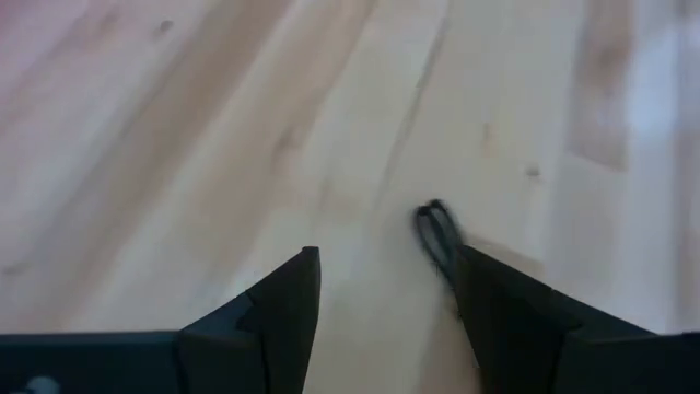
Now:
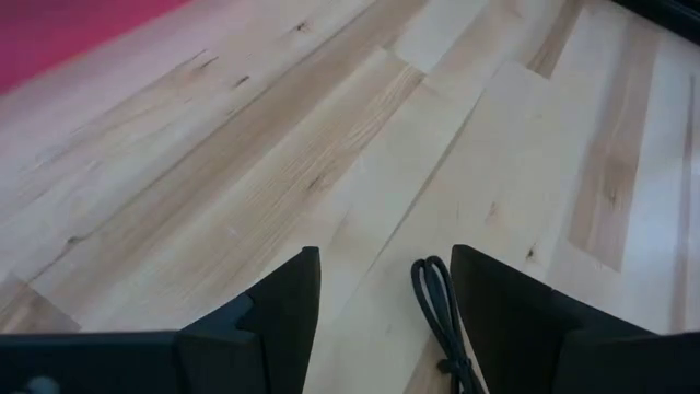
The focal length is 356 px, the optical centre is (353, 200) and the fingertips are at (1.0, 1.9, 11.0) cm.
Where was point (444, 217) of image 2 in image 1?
[437, 151]
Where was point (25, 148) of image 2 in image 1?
out of view
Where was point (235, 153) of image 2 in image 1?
[182, 122]
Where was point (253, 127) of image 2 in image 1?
[194, 85]
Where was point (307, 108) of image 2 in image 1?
[254, 51]
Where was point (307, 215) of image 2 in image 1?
[285, 181]
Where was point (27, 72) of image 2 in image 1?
out of view
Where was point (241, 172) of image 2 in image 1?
[195, 144]
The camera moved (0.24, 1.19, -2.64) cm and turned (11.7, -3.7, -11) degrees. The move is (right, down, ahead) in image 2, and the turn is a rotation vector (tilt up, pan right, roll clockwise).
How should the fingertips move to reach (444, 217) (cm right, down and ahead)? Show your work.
Same point in image 1: (437, 151)
Lens distortion: small
With the camera's turn undone = (437, 151) rotated by (-11.7, 3.7, 11) degrees = (462, 243)
Disparity in y = 243 − 217 = 26 px
Pixels from centre = 243 − 200 = 43 px
Depth = (focal length × move down − pixels from centre × move ahead) ÷ disparity = (356 × 1.19 − 43 × (-2.64)) ÷ 26 = (423.64 − (-113.52)) ÷ 26 = 537.16 ÷ 26 = 20.7 cm
Right of the camera = (x − centre x) × depth ÷ focal length = (444 − 353) × 20.7 ÷ 356 = 5.3 cm
Down from the camera = (y − centre y) × depth ÷ focal length = (217 − 200) × 20.7 ÷ 356 = 1.0 cm
Offset = (right, down, depth) − fingertips = (5.3, 1.0, 20.7) − (1.0, 1.9, 11.0) = (4.3, -0.9, 9.7) cm
Would the fingertips close on that exact spot? no
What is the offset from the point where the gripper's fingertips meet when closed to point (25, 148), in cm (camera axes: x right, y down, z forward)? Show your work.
Same point in image 1: out of view, so can't triangulate
Depth ≈ 18.0 cm
Right of the camera ≈ -16.8 cm
Down from the camera ≈ -2.7 cm
Offset = (right, down, depth) − fingertips = (-16.8, -2.7, 18.0) − (1.0, 1.9, 11.0) = (-17.8, -4.6, 7.0) cm
Would the fingertips close on that exact spot? no
